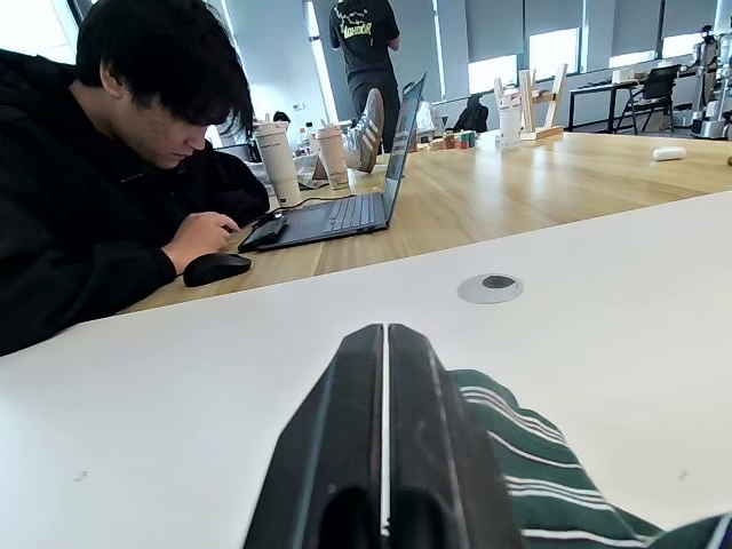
* **nearest pick (the striped fabric near (514, 428), the point at (72, 349)):** striped fabric near (514, 428)
* **nearest pick (the point at (487, 253), the point at (183, 289)):** point at (487, 253)
* **nearest pick (the point at (127, 392), the point at (387, 260)):** point at (127, 392)
* **the point at (187, 265) depth value (mm):** 495
